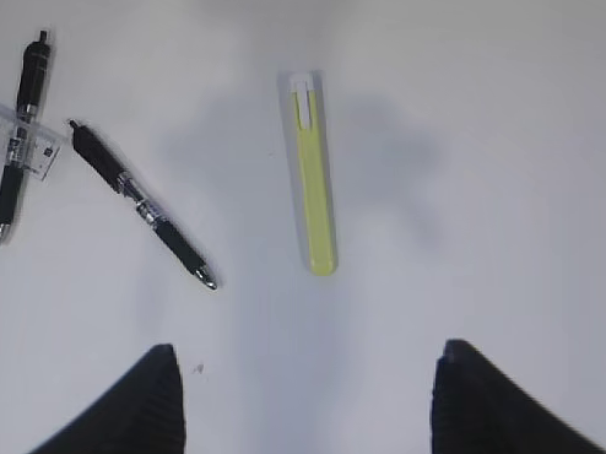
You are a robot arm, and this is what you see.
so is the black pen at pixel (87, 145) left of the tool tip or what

Yes.

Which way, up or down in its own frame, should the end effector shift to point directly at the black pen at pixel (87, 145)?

down

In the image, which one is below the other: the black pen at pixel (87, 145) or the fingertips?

The fingertips.

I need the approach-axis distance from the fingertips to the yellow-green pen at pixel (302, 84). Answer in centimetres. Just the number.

28.2

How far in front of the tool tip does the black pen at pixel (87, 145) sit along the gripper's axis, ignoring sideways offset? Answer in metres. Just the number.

0.288

